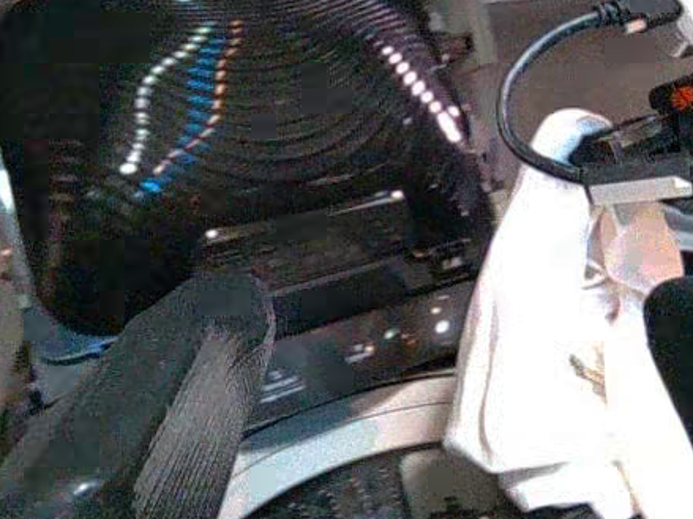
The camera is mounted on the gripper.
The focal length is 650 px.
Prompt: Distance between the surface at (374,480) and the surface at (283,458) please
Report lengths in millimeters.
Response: 88 mm

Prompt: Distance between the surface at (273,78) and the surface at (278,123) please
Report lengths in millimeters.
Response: 41 mm

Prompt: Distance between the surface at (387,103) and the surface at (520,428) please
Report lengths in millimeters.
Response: 381 mm

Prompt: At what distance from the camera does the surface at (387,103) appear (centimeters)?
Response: 63.4 cm

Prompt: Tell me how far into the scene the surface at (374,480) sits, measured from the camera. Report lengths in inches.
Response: 23.9 in

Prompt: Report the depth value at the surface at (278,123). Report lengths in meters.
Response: 0.586 m

